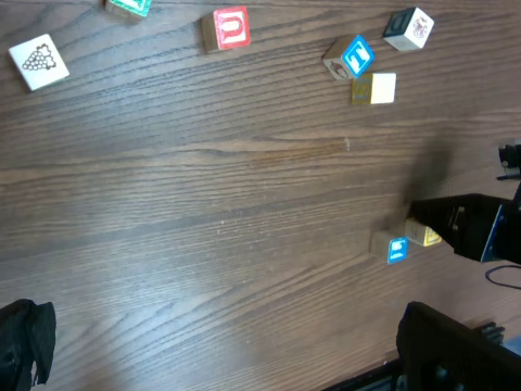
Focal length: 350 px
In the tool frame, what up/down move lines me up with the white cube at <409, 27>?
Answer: The TCP, moving up or down in the gripper frame to center on the white cube at <409, 27>, needs to go 2.8 inches up.
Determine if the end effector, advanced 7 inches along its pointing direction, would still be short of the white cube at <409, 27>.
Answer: yes
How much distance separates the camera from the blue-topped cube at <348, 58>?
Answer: Seen from the camera, the blue-topped cube at <348, 58> lies at a depth of 13.2 inches.
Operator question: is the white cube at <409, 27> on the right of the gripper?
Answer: yes
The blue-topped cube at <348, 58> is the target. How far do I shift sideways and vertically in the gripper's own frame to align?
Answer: In the gripper's frame, pointing the fingers straight at the blue-topped cube at <348, 58> calls for a shift of 5.2 inches right and 1.7 inches up.
